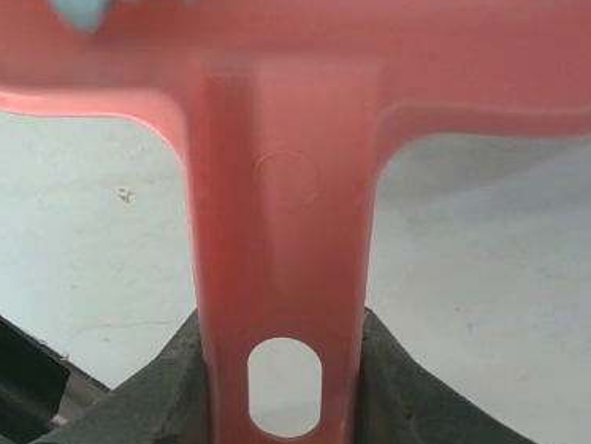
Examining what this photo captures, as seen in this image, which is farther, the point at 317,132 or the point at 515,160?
the point at 515,160

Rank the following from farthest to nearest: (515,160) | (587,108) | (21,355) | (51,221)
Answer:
(21,355) → (51,221) → (515,160) → (587,108)

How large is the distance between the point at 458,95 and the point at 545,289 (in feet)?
0.327

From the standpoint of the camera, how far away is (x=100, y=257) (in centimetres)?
18.4

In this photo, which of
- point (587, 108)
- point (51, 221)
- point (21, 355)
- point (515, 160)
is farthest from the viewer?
point (21, 355)

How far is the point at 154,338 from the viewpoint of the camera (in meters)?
0.210

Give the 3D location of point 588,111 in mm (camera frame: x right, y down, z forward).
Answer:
(38, -14, 89)

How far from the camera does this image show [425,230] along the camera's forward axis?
0.544 ft

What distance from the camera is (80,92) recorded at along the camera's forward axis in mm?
94

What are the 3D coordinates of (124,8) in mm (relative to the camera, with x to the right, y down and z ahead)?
(-27, -33, 107)

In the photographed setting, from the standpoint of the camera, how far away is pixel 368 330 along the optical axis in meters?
0.122

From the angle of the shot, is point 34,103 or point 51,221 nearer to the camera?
point 34,103

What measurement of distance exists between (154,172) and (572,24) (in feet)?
0.313

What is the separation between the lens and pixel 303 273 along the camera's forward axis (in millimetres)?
105

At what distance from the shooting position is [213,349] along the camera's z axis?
0.109 m

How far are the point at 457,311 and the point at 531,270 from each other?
2.5cm

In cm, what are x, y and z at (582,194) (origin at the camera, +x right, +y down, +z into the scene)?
(6.4, -0.6, 15.3)

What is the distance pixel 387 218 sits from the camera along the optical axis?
16.4 centimetres

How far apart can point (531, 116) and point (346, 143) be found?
25 mm

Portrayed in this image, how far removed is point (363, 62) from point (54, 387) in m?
0.197

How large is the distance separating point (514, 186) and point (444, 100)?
0.067m

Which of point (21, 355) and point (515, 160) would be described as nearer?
point (515, 160)

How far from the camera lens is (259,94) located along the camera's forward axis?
0.095 metres
